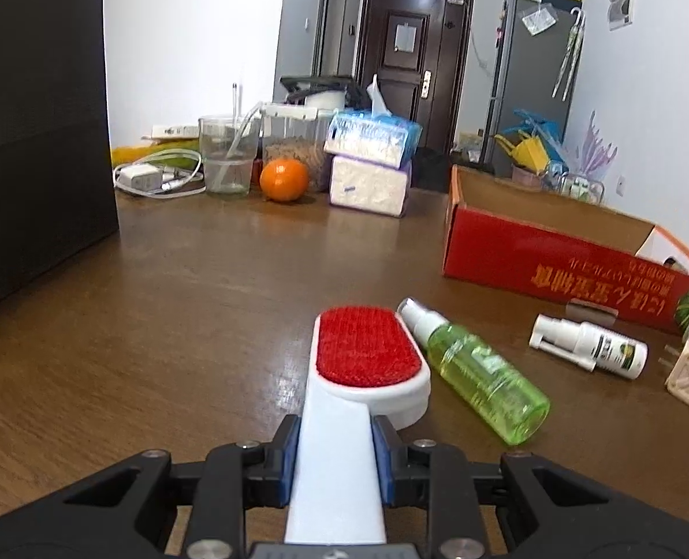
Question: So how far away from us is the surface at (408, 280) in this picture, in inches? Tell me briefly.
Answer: The depth of the surface at (408, 280) is 15.7 inches.

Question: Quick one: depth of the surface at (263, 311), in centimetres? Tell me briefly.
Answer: In camera coordinates, the surface at (263, 311) has a depth of 32.2 centimetres.

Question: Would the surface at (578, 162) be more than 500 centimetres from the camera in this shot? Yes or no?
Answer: no

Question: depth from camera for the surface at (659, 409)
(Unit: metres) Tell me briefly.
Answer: The z-distance from the camera to the surface at (659, 409) is 0.257 metres.

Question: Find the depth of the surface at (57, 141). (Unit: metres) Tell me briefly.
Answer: The range from the camera to the surface at (57, 141) is 0.327 metres.

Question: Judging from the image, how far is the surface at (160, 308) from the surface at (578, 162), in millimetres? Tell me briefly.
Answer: Between the surface at (160, 308) and the surface at (578, 162), the distance is 2734 millimetres.

